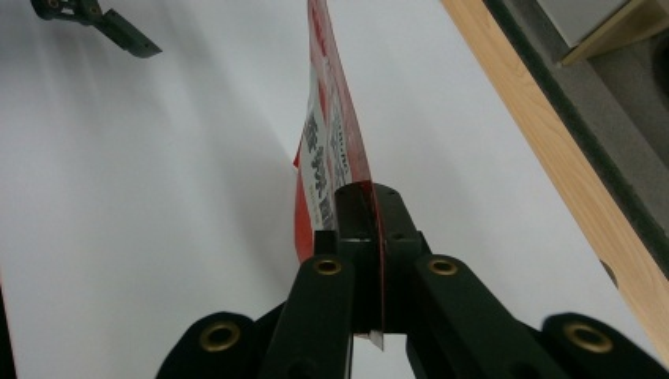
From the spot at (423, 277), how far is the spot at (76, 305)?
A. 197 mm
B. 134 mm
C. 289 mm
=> C
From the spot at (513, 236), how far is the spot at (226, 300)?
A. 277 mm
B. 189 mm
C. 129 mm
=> A
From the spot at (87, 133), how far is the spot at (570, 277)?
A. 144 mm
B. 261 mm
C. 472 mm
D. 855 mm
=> C
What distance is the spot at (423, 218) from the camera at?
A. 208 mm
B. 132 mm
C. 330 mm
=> C
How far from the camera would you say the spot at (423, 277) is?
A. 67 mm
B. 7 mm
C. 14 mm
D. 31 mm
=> A
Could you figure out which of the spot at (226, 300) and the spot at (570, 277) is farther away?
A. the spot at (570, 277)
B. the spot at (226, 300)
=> A
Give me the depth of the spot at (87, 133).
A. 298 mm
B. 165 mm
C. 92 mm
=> A
